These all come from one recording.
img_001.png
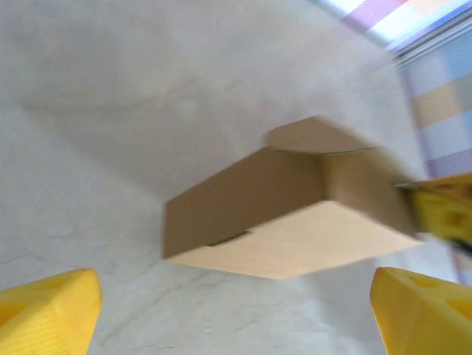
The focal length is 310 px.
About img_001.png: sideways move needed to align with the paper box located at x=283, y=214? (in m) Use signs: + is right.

0.027

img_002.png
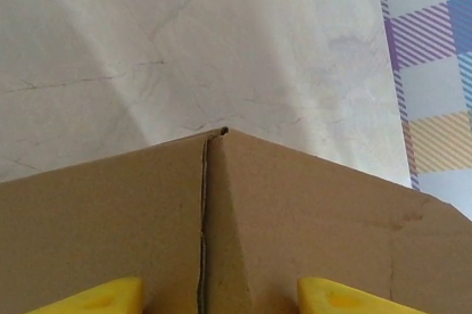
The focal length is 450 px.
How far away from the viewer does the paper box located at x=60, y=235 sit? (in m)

0.125

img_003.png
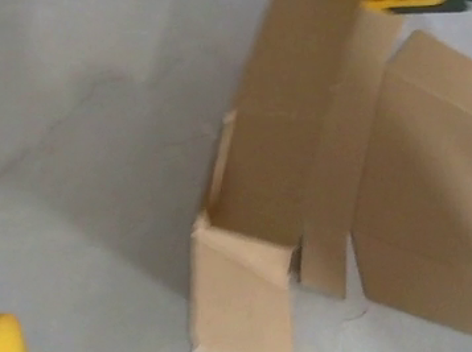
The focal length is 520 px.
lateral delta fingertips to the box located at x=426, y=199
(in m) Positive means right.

0.153

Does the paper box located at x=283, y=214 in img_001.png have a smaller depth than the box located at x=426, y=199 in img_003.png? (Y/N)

Y

